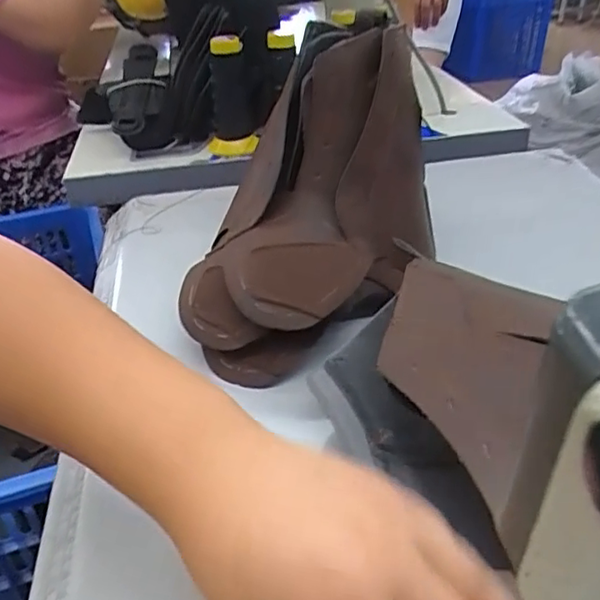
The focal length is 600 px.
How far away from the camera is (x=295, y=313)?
0.380 m

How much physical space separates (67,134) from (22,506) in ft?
2.295

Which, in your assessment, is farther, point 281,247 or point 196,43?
point 196,43

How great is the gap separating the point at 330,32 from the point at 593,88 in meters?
1.657

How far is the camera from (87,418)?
0.264 metres

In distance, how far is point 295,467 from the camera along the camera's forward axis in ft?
0.770

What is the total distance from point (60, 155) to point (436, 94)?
0.645 meters

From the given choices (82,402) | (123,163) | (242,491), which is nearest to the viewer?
(242,491)

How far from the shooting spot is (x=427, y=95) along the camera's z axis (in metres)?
0.828

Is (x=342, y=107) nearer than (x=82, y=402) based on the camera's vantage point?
No

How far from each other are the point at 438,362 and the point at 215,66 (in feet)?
1.584

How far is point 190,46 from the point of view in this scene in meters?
0.613

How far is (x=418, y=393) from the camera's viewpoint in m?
0.289

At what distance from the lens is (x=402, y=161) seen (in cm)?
43.2

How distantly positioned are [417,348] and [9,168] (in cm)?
93.2

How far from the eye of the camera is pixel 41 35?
0.873 m

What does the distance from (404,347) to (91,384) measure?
0.151m

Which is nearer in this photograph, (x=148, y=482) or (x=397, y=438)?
(x=148, y=482)

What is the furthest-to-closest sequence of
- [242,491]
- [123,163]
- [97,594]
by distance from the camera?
[123,163] → [97,594] → [242,491]

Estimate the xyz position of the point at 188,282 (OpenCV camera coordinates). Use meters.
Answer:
(-0.080, -0.012, 0.432)

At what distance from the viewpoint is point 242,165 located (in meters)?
0.649

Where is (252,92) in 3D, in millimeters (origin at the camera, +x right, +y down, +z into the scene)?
(-51, -226, 654)

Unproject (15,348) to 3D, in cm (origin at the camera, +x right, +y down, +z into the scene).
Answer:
(-12.6, 2.2, 26.7)
